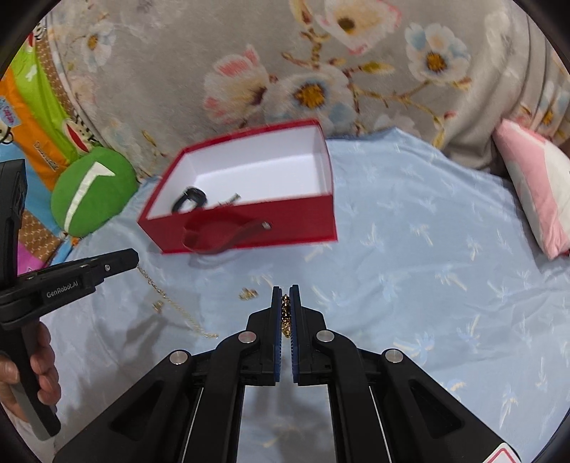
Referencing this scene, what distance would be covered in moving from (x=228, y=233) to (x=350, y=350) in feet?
0.935

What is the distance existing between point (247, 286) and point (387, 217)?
0.254m

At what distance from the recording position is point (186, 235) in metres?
0.308

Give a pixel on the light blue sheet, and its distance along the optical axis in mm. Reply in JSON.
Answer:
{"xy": [248, 293], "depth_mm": 288}

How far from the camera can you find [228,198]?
437mm

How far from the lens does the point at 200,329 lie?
0.840ft

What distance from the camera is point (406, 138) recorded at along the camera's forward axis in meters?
0.442

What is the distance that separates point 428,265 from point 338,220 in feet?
0.538

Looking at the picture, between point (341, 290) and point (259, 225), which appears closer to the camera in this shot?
point (341, 290)

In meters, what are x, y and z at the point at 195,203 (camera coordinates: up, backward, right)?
(0.078, -0.448, -0.199)

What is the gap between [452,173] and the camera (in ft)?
1.215

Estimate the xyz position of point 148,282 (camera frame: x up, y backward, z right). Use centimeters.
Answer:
(-7.7, -32.8, -24.2)

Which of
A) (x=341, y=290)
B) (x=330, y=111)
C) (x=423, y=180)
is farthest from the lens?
(x=330, y=111)

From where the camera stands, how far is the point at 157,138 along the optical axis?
522mm

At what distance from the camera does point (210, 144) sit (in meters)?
0.456

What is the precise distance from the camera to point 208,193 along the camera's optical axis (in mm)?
466

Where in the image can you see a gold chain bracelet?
[285, 313]

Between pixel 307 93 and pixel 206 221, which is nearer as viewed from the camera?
pixel 206 221

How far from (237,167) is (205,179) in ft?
0.279
